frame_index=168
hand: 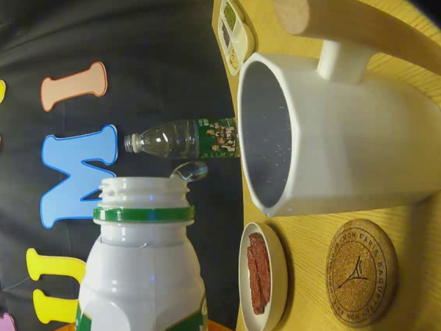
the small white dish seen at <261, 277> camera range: 32.7cm
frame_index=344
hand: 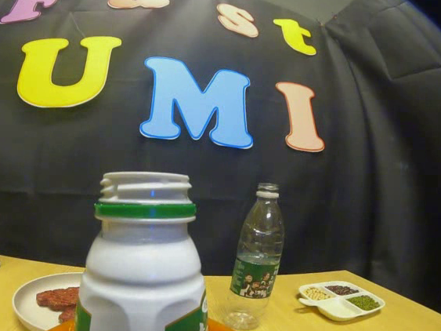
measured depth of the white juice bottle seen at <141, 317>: 6.5cm
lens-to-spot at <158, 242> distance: 8.1cm
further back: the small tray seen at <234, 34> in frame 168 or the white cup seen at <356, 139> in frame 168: The small tray
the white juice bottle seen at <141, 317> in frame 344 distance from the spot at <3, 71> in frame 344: 89.1cm
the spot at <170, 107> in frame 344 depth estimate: 73.3cm
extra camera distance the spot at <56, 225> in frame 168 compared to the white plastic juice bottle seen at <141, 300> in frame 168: 64.3cm
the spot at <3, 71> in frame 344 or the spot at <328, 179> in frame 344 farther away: The spot at <328, 179> in frame 344
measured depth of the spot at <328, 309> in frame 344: 34.1cm
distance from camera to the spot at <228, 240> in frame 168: 73.8cm
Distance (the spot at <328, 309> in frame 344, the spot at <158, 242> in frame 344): 40.6cm
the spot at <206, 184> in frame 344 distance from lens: 73.7cm
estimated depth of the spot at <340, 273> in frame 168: 17.2cm
